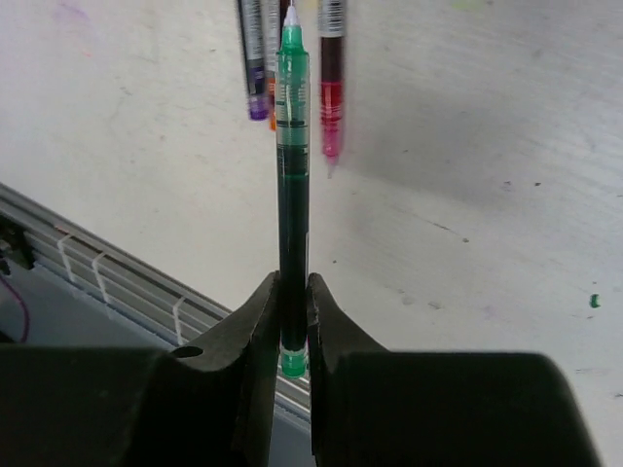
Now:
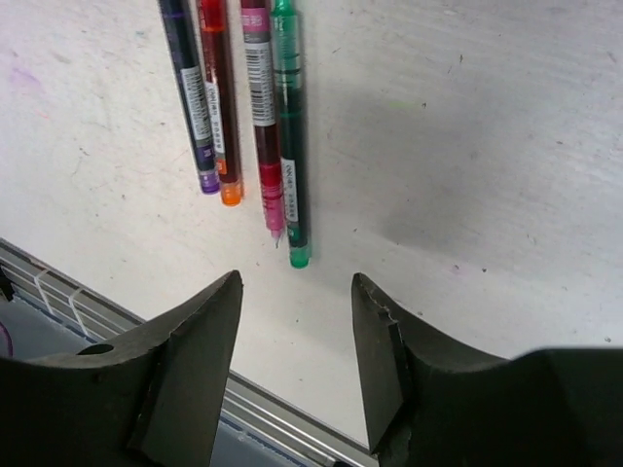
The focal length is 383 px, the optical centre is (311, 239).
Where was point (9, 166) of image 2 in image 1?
[44, 116]
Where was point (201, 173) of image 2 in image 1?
[251, 98]
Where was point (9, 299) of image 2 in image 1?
[29, 267]
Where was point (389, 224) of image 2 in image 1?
[442, 141]
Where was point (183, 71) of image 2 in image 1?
out of view
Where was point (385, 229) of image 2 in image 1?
[437, 147]
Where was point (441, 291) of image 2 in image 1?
[490, 212]
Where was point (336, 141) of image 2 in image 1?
[393, 53]
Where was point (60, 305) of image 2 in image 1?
[82, 271]
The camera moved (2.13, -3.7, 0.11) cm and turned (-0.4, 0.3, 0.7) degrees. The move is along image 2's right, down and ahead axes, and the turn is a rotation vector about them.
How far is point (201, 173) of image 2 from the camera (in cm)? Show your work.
In image 1: (251, 98)
Lens distortion: small
Without the rotation = (251, 98) rotated by (0.4, -0.3, -0.7) degrees = (247, 96)
Disparity in y = 96 - 173 = -77 px
Pixels from centre = 96 - 239 = -143 px
Depth = (focal length · move down - pixels from centre · move ahead) / disparity = (383 · (-3.7) - (-143) · 0.11) / (-77) = (-1417.1 - (-15.73)) / (-77) = -1401.37 / (-77) = 18.2 cm
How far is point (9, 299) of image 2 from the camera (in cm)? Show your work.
In image 1: (29, 267)
Lens distortion: small
Without the rotation = (29, 267) rotated by (0.4, -0.3, -0.7) degrees = (26, 268)
Disparity in y = 268 - 299 = -31 px
Pixels from centre = 268 - 239 = 29 px
Depth = (focal length · move down - pixels from centre · move ahead) / disparity = (383 · (-3.7) - 29 · 0.11) / (-31) = (-1417.1 - 3.19) / (-31) = -1420.29 / (-31) = 45.8 cm
